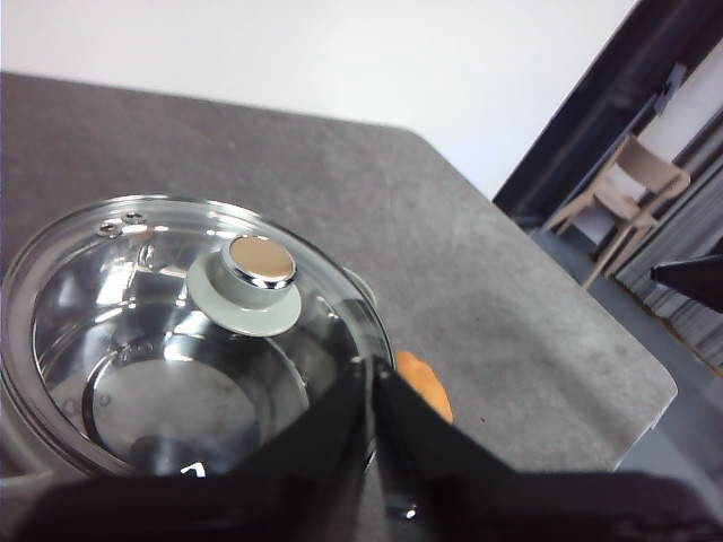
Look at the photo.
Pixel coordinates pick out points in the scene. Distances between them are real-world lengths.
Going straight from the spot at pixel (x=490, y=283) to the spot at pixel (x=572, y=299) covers 7.7 inches.
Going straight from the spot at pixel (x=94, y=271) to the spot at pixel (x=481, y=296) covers 22.0 inches.
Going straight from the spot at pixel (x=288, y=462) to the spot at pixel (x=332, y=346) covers 12.8 inches.
